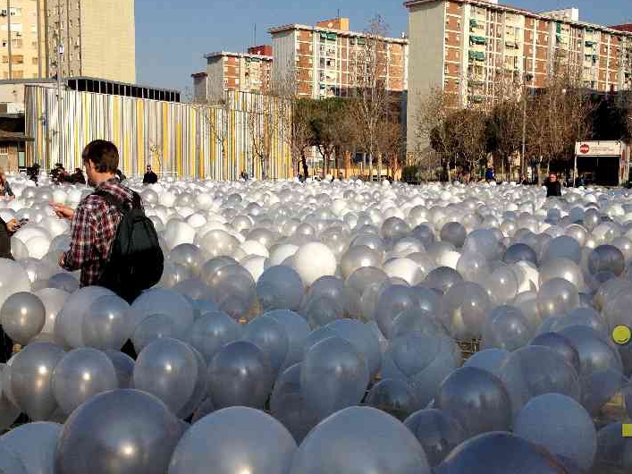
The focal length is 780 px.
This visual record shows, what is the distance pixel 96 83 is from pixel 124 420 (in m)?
52.0

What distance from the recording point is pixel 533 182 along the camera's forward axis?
4533cm

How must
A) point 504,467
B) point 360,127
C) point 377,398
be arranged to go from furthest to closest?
point 360,127 > point 377,398 > point 504,467

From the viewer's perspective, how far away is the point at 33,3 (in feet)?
204

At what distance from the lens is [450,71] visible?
74.4m

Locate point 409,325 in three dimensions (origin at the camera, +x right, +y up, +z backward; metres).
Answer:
(0.62, -0.58, -5.11)

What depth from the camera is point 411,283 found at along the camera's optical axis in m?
7.24

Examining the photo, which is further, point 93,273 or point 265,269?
point 265,269

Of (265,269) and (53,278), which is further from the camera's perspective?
(265,269)

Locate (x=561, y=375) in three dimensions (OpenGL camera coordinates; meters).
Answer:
(1.28, -0.72, -4.01)

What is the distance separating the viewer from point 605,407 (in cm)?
434

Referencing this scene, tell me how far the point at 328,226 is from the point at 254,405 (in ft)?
20.0

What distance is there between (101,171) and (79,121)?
43.7 metres

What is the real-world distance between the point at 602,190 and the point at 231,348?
2445 centimetres

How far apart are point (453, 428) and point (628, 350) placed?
7.16 ft

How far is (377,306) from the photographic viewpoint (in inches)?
239

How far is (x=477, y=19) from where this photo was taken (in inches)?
3002

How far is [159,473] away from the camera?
9.47ft

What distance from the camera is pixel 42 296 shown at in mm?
5744

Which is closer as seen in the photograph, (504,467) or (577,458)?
(504,467)

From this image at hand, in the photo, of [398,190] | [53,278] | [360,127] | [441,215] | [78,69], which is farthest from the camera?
[78,69]

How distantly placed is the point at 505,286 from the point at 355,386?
9.73 feet

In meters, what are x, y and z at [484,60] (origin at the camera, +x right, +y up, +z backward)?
(16.78, 17.54, -76.86)
